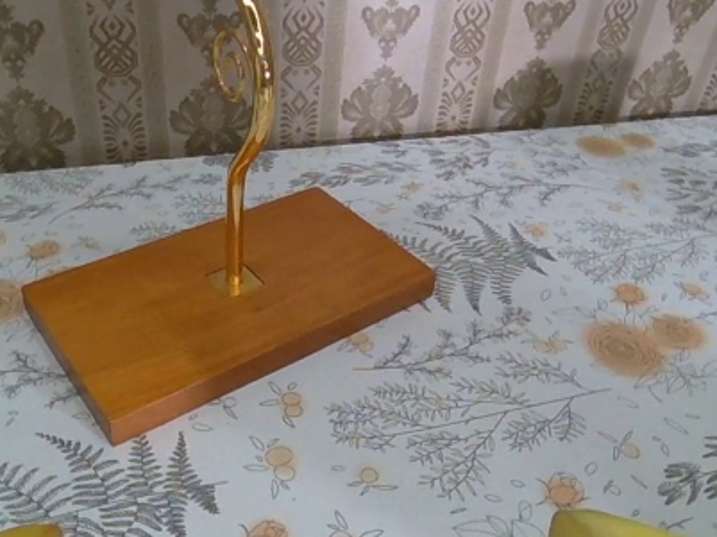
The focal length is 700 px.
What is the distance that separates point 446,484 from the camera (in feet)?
1.066

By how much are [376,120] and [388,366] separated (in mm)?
287

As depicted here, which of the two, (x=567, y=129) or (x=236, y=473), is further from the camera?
(x=567, y=129)

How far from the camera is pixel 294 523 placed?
0.979ft

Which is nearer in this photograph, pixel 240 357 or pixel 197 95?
pixel 240 357

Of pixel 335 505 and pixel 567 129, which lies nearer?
pixel 335 505

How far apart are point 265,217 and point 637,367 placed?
0.788ft

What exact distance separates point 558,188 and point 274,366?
0.301 metres

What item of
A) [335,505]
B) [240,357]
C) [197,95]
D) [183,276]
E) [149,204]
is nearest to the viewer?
[335,505]

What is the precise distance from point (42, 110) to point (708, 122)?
1.963ft

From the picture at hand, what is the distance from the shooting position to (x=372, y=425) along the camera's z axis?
0.348m

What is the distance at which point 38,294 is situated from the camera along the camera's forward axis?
14.66 inches

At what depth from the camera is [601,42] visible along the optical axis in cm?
63.8

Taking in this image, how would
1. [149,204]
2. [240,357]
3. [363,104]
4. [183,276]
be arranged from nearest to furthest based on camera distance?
[240,357], [183,276], [149,204], [363,104]

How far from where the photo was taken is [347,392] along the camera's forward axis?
1.191ft

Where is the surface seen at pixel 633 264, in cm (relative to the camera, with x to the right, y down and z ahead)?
(18.4, -0.3, 48.7)

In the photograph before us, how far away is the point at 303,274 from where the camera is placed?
41.1cm

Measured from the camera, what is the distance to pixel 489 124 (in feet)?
2.128

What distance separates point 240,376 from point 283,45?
29.4cm

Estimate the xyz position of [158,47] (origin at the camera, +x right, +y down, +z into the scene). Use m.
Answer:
(-0.148, -0.163, 0.509)

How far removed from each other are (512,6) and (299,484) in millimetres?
442

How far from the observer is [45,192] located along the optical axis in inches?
19.21

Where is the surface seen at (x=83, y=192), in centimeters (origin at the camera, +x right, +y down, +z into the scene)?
(-20.0, -5.5, 49.3)
